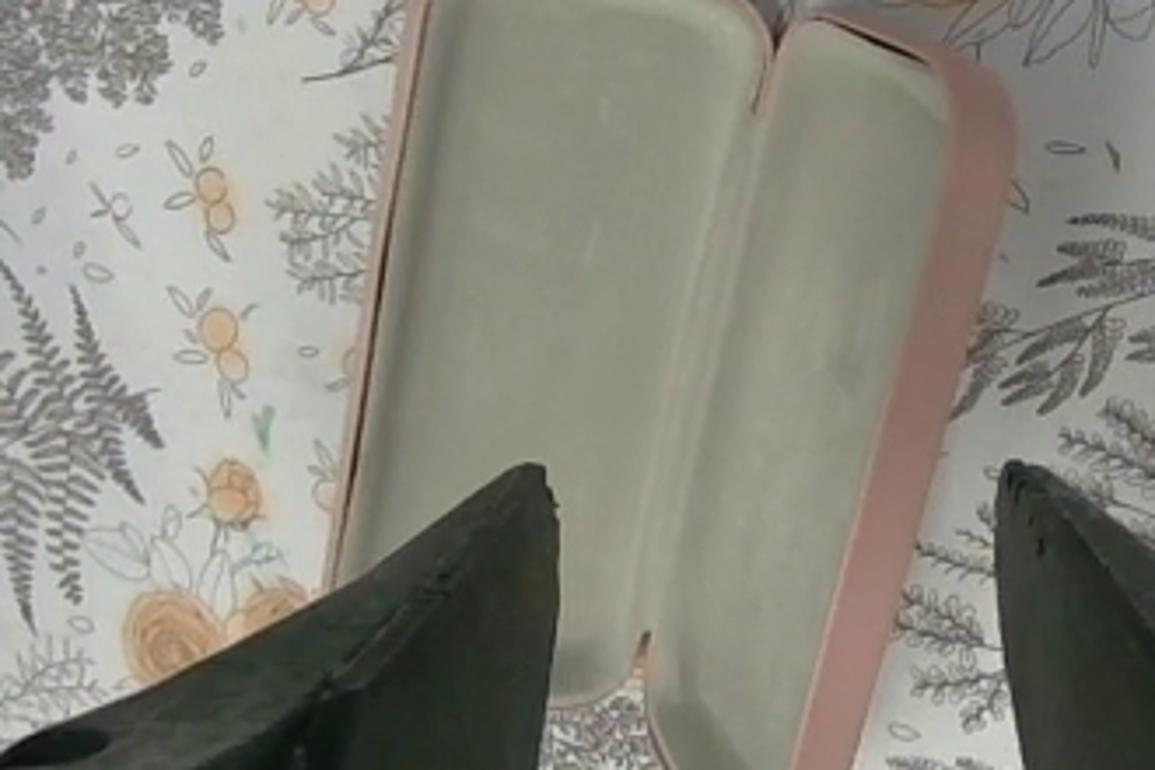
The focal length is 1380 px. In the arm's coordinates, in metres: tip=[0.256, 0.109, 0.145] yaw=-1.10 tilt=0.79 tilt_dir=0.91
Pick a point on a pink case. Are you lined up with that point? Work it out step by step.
Pink case: pixel (680, 260)
Spot straight below the gripper: (1044, 320)
Error right in the picture ~ -0.075 m
Error up in the picture ~ 0.010 m
Picture right, in the arm's axes = (cos(yaw), sin(yaw)) = (cos(-1.10), sin(-1.10)) = (0.454, -0.891)
Picture up, in the arm's axes = (-sin(yaw), cos(yaw)) = (0.891, 0.454)
Move = error right * picture right + error up * picture up = -0.075 * (0.454, -0.891) + 0.010 * (0.891, 0.454) = (-0.025, 0.071) m
New position = tip + move = (0.256, 0.109) + (-0.025, 0.071) = (0.231, 0.180) m
Length of the move = sqrt((-0.025)**2 + 0.071**2) = 0.075 m
Lined up (within 0.02 m)? 0.075 >= 0.02, so no
